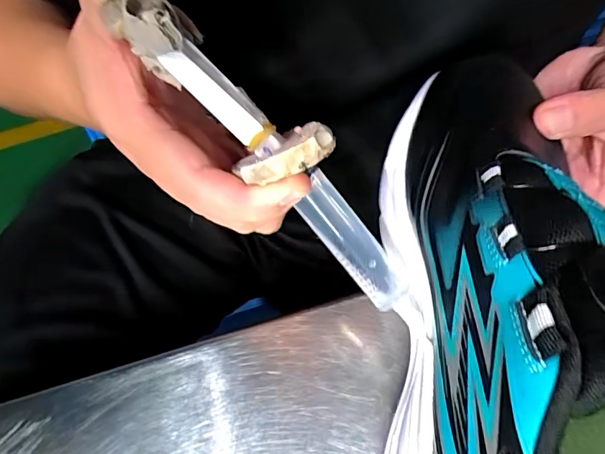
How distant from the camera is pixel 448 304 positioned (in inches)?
6.71

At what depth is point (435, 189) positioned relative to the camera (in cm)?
19.5

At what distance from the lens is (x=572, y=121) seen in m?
0.210

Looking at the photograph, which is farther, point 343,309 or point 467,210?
point 343,309

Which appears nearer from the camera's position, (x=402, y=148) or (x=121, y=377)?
(x=402, y=148)

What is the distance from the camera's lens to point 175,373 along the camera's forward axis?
25.9cm

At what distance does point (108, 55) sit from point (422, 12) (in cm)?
15.2

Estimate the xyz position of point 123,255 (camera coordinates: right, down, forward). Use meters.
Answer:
(-0.141, 0.022, 0.367)

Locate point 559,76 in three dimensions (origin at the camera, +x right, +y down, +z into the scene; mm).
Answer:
(155, -90, 266)

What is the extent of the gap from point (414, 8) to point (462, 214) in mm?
121

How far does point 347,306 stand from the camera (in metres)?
0.263

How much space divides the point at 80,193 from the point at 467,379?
0.333 meters

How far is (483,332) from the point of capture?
0.149 metres

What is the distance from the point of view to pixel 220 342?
267 mm

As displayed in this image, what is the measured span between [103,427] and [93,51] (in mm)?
186

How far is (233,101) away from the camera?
0.538 ft

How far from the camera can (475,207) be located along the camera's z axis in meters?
0.169

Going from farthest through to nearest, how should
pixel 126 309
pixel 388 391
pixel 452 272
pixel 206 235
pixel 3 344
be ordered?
pixel 206 235 > pixel 126 309 > pixel 3 344 > pixel 388 391 > pixel 452 272

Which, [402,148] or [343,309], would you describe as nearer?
[402,148]

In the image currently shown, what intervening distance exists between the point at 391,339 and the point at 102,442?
0.522ft

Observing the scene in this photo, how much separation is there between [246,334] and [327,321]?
0.159 ft

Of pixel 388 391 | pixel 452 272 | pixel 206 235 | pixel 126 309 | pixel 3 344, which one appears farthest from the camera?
pixel 206 235

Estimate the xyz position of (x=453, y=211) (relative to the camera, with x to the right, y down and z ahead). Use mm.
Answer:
(60, -6, 179)
